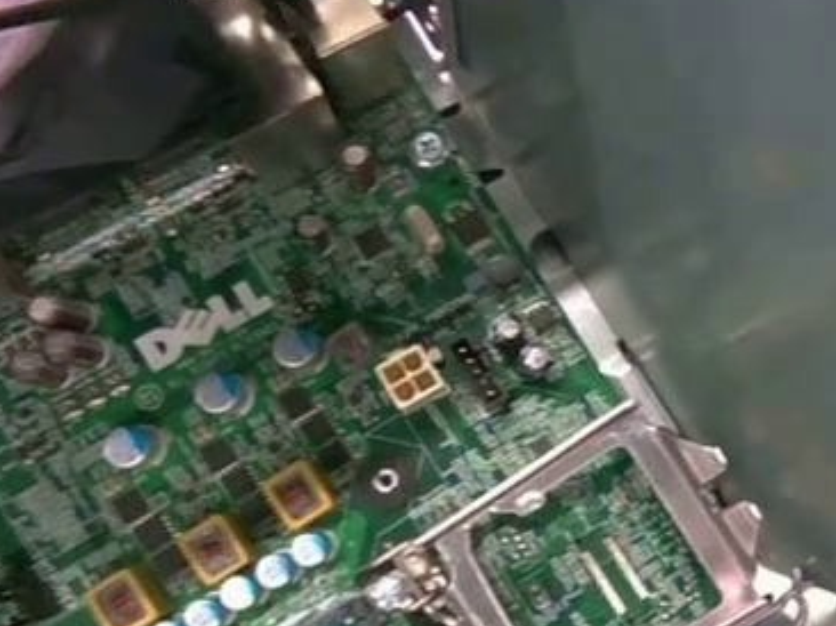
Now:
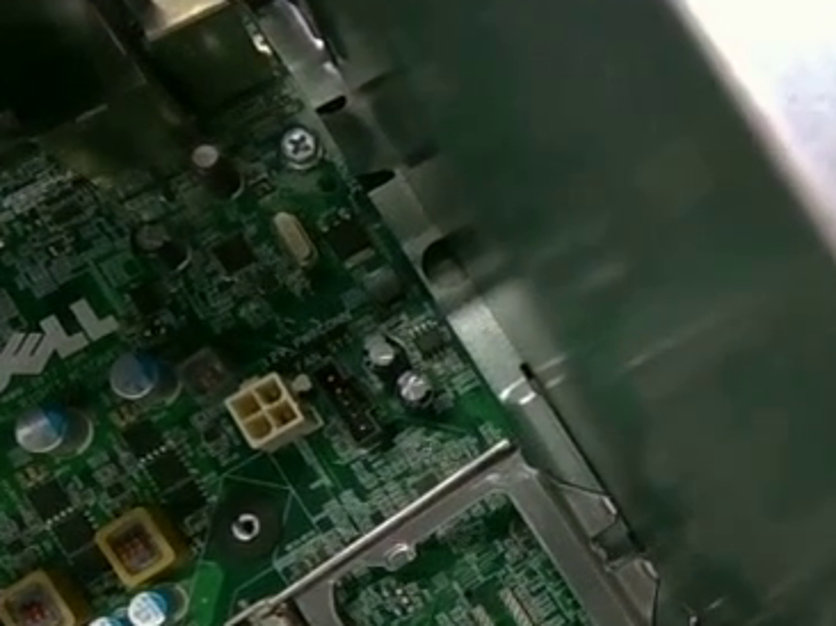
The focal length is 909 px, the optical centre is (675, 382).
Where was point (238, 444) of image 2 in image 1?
[380, 407]
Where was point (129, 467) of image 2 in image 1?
[284, 427]
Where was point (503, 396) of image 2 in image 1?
[603, 368]
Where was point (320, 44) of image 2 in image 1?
[439, 56]
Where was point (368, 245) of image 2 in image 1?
[488, 234]
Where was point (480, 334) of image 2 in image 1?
[582, 314]
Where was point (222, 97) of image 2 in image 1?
[362, 103]
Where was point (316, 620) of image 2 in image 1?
[453, 560]
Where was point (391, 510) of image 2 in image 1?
[512, 466]
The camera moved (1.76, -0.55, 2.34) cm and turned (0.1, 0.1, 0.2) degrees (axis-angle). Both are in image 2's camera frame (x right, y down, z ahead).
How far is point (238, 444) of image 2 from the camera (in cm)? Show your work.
Match in image 1: (380, 407)
Lens distortion: small
Corrected for the turn = (380, 407) rotated by (-0.1, -0.1, -0.2) degrees = (378, 410)
Shift in x = 378 - 238 = 140 px
Pixels from centre = 378 - 675 = -297 px
Depth = (focal length × move right - pixels from centre × move ahead) / shift = (909 × 1.76 - (-297) × 2.34) / 140 = (1599.84 - (-694.98)) / 140 = 2294.82 / 140 = 16.4 cm
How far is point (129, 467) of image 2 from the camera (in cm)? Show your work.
Match in image 1: (284, 427)
Lens distortion: small
Corrected for the turn = (284, 427) rotated by (-0.1, -0.1, -0.2) degrees = (282, 430)
Shift in x = 282 - 129 = 153 px
Pixels from centre = 282 - 675 = -393 px
Depth = (focal length × move right - pixels from centre × move ahead) / shift = (909 × 1.76 - (-393) × 2.34) / 153 = (1599.84 - (-919.62)) / 153 = 2519.46 / 153 = 16.5 cm
